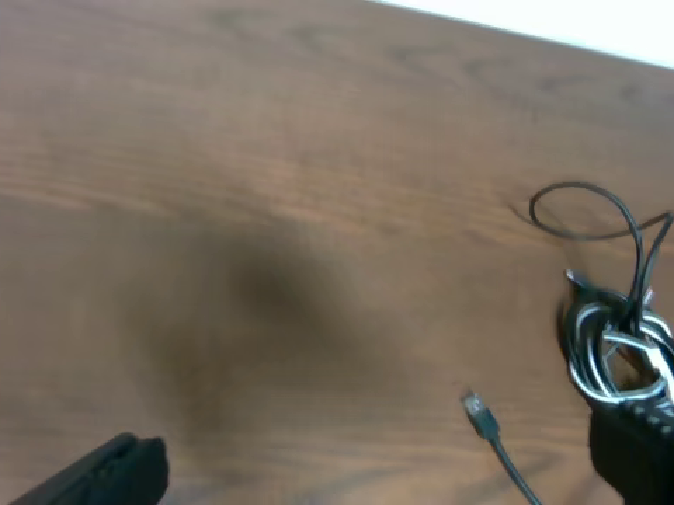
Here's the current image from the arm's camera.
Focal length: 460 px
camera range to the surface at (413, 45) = 0.496 m
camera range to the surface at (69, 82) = 0.368 m
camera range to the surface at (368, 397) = 0.318 m
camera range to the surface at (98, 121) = 0.359 m
